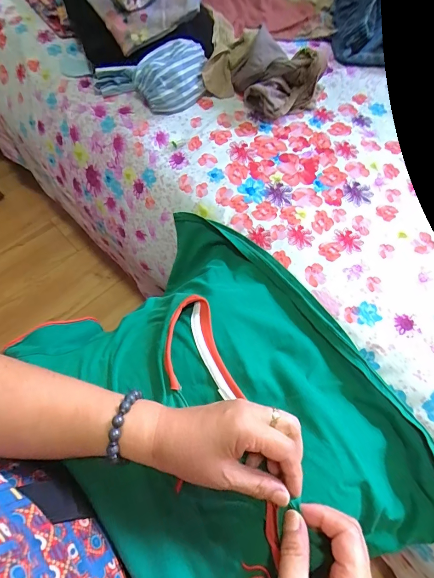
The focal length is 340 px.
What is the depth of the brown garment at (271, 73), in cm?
52.0
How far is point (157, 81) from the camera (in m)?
0.492
